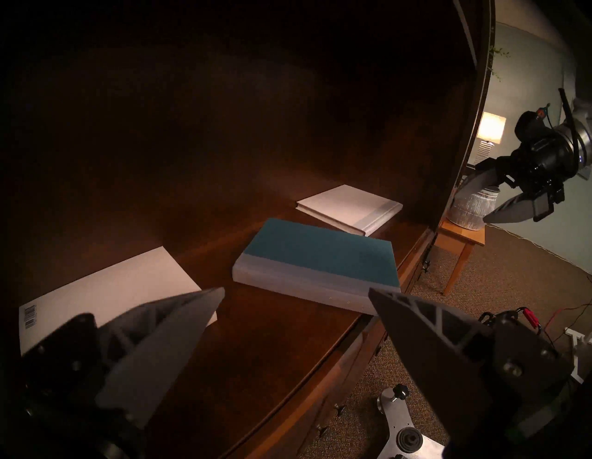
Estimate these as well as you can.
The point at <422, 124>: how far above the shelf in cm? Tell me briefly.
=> Its height is 23.7 centimeters.
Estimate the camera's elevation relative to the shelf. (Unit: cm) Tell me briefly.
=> It's 24.8 centimeters up.
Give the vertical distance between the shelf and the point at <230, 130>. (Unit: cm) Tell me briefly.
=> Its height is 19.4 centimeters.
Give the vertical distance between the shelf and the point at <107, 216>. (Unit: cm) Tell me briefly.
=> Its height is 10.3 centimeters.
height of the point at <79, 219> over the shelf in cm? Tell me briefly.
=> Its height is 11.2 centimeters.
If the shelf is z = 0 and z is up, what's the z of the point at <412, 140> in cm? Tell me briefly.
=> It's 19.3 centimeters up.
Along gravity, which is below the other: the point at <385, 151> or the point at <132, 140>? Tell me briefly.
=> It's the point at <385, 151>.
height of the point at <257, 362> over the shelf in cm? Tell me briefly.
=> It's 0.0 centimeters up.
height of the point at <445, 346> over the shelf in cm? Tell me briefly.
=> It's 19.1 centimeters up.
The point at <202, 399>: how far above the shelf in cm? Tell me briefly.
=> Its height is 0.0 centimeters.
